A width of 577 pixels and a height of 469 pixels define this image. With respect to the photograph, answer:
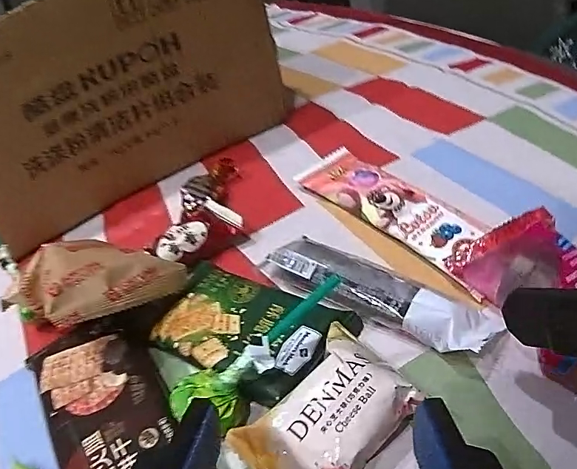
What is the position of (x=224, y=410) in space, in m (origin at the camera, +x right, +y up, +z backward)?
(-0.022, -0.059, -0.146)

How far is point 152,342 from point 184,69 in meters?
0.172

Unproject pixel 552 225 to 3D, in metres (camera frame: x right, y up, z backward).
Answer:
(0.105, 0.006, -0.160)

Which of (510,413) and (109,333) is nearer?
(510,413)

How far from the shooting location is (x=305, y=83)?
388 millimetres

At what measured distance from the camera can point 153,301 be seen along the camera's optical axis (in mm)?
204

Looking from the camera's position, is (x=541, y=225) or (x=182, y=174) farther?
(x=182, y=174)

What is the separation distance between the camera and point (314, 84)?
0.382 metres

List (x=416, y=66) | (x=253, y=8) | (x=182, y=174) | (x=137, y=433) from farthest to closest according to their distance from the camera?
(x=416, y=66), (x=182, y=174), (x=253, y=8), (x=137, y=433)

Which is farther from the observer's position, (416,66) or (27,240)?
(416,66)

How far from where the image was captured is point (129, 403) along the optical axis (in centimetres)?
15.8

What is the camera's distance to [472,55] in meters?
0.385

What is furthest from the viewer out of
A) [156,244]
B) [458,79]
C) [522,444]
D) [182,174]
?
[458,79]

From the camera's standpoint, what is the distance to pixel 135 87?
10.31 inches

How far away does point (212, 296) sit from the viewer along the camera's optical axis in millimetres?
198

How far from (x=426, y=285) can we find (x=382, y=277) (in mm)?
20

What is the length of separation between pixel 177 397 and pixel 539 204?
198 mm

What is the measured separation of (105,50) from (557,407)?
0.286 meters

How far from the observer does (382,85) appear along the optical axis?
35.5cm

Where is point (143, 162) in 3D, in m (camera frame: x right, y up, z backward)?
(-0.097, 0.050, -0.292)

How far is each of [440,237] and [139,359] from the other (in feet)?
0.462

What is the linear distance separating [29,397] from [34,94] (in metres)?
0.169

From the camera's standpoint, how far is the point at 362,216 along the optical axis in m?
0.227
